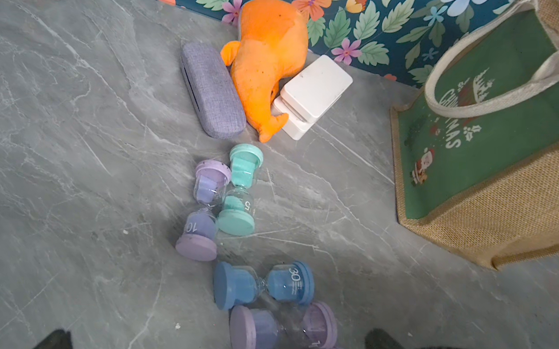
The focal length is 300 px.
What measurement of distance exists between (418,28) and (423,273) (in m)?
0.428

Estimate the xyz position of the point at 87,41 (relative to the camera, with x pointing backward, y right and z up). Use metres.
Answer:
(-0.377, -0.270, 0.176)

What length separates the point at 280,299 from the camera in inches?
12.66

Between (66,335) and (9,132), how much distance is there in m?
0.315

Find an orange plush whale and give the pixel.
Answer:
[266, 54]

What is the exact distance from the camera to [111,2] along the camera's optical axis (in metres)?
0.430

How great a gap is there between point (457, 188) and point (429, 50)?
13.92 inches

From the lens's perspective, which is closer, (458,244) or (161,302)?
(161,302)

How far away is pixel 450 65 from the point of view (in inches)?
19.29

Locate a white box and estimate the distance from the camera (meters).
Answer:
(315, 91), 0.464 meters

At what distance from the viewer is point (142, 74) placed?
396mm

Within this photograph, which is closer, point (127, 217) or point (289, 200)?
point (127, 217)

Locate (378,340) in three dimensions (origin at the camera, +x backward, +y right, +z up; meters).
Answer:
(-0.098, 0.028, -0.047)

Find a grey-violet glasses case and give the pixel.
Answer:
(211, 91)

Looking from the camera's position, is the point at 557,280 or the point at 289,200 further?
the point at 557,280

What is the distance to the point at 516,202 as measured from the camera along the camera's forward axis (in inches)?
16.37

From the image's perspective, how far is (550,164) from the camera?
0.374 m

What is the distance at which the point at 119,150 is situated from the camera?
0.329m

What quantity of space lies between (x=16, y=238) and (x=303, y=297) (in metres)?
0.289

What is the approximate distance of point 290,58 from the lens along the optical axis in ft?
1.520
